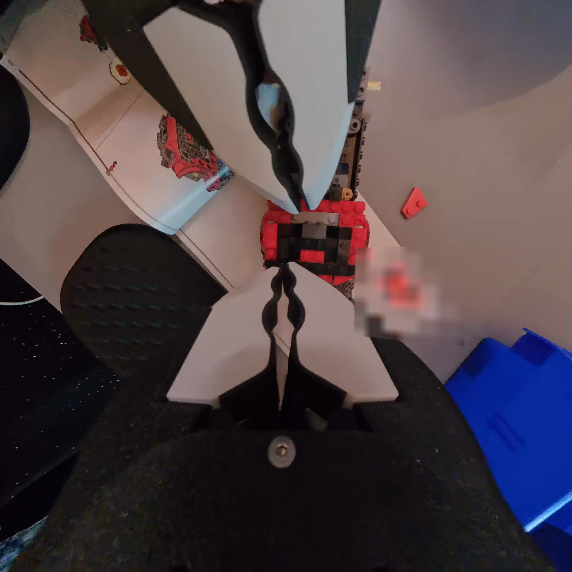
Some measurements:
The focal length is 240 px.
Let me know the depth of the point at x=344, y=191.
A: 10 centimeters B: 25 centimeters C: 16 centimeters

C

Could you estimate how far the point at x=255, y=295 is from the camera?
A: 21 centimeters B: 45 centimeters C: 10 centimeters D: 5 centimeters

C

Compare the depth of the point at x=323, y=347 and the point at x=486, y=484. Which is farther?
A: the point at x=323, y=347 B: the point at x=486, y=484

A

The point at x=94, y=204 or the point at x=224, y=410: which one is nearer the camera?
A: the point at x=94, y=204 B: the point at x=224, y=410

B

Find the depth of the point at x=475, y=122.
A: 15 centimeters B: 23 centimeters

A

Let me check the distance from the point at x=475, y=122 to the point at x=323, y=347.
A: 8 centimeters B: 18 centimeters

B

